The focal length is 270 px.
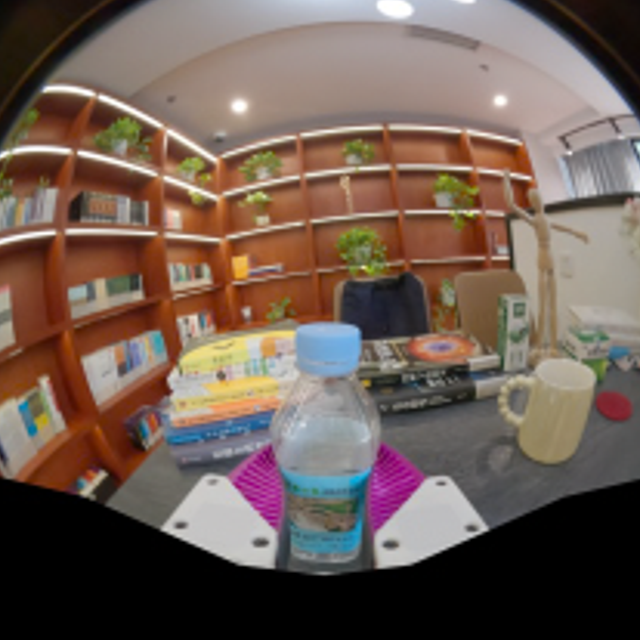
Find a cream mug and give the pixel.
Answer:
(554, 406)

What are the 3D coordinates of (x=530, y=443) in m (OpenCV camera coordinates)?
(0.207, 0.120, 0.181)

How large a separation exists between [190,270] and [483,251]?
257.1cm

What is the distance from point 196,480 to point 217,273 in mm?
2456

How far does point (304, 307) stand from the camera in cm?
254.4

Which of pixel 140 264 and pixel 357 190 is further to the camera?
pixel 357 190

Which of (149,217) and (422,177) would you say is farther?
(422,177)

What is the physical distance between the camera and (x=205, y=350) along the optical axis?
0.363 m

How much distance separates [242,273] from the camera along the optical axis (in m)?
2.460

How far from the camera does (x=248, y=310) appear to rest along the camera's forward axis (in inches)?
102.57

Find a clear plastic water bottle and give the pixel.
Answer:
[329,449]

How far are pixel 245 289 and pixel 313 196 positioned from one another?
3.604ft

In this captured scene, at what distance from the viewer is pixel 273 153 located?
219.4cm

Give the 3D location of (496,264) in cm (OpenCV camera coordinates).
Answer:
(164.0, -53.7, 209.5)

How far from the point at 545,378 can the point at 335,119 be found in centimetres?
259.0

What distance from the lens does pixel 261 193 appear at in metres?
2.175

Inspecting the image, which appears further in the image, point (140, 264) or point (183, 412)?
point (140, 264)

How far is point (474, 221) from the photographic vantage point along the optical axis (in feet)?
6.889

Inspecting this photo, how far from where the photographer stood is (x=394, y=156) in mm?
2092
